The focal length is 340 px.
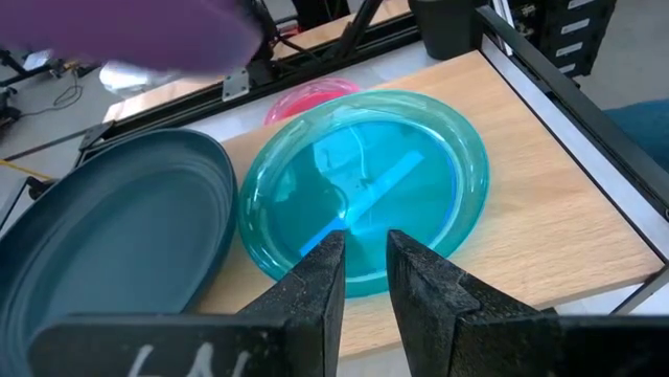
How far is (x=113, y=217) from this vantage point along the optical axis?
26.5cm

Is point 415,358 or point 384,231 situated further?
point 384,231

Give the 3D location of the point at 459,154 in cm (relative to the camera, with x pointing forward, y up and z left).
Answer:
(20.2, 2.3, -7.3)

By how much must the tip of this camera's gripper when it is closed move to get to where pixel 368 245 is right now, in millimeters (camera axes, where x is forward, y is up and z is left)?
(84, -11, -8)

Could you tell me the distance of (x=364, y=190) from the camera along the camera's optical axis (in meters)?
0.220

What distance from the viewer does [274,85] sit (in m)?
0.570

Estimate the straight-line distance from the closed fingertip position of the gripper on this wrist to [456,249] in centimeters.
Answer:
9.4

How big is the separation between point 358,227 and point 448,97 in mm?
122

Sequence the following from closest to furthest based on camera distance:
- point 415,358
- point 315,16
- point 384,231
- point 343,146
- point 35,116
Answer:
point 415,358, point 384,231, point 343,146, point 315,16, point 35,116

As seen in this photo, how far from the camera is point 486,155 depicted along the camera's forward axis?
0.637 feet

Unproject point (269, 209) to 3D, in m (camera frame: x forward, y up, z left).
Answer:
(0.224, -0.012, 0.045)

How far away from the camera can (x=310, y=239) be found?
8.25 inches

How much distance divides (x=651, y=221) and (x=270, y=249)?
19.0cm

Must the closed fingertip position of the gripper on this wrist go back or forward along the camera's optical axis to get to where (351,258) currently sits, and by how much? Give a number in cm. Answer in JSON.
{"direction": "forward", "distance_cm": 7.9}

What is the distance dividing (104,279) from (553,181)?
0.296 meters

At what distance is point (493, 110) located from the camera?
0.228m

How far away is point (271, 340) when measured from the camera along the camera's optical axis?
36 millimetres

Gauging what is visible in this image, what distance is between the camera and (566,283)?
15.9cm

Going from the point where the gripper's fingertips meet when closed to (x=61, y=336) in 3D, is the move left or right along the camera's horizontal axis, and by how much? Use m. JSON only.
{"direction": "left", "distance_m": 0.040}

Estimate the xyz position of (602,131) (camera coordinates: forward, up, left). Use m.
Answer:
(0.154, 0.028, -0.122)

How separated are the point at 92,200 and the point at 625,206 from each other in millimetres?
355

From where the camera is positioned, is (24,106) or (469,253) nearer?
(469,253)

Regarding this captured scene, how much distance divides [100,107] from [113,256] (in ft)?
10.242

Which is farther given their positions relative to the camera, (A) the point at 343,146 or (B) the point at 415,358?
(A) the point at 343,146

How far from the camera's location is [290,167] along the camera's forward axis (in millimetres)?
241

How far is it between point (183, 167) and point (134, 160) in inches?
1.94

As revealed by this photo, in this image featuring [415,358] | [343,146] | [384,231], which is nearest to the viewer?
[415,358]
